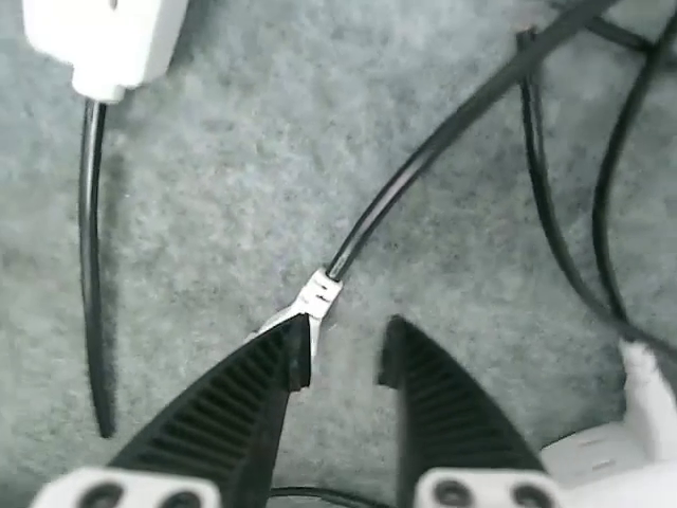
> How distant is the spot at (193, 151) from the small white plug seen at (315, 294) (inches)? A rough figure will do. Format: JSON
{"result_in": 2}
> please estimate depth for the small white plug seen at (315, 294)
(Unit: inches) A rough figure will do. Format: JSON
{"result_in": 6}
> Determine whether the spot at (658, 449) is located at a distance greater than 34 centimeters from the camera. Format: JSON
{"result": false}
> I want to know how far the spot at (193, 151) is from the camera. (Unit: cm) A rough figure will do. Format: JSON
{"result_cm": 14}
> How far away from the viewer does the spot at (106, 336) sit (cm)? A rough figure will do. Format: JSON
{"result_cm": 17}
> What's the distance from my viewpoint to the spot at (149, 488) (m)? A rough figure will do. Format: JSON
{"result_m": 0.07}
